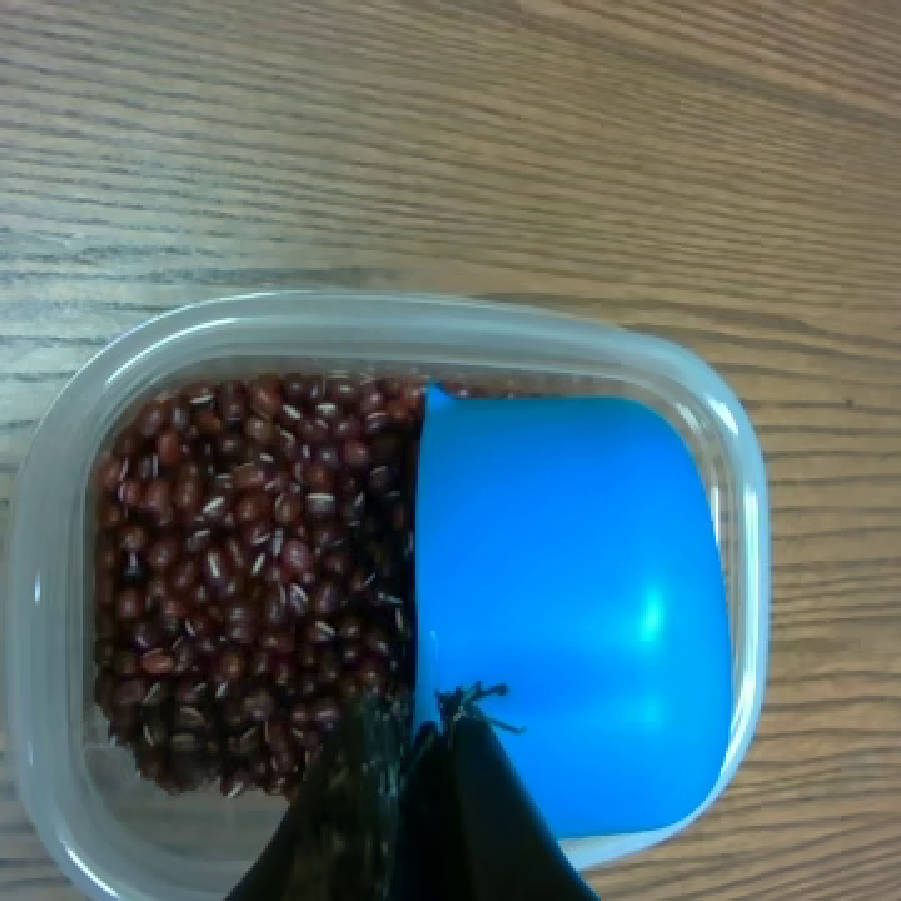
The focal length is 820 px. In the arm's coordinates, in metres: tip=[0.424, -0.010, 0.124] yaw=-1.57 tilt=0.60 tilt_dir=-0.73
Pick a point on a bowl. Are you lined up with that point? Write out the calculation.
Bowl: at (148, 847)
Spot straight below the gripper: (273, 615)
Error right in the picture ≈ -0.025 m
Error up in the picture ≈ -0.038 m
Picture right, in the arm's axes = (cos(yaw), sin(yaw)) = (cos(-1.57), sin(-1.57)) = (0.001, -1.000)
Picture up, in the arm's axes = (-sin(yaw), cos(yaw)) = (1.000, 0.001)
Move = error right × picture right + error up × picture up = -0.025 × (0.001, -1.000) + (-0.038) × (1.000, 0.001) = (-0.038, 0.025) m
Goal = tip + move = (0.424, -0.010) + (-0.038, 0.025) = (0.386, 0.015) m
Distance to move = √((-0.038)² + 0.025²) = 0.045 m
Lined up (within 0.02 m)? 0.045 ≥ 0.02, so no
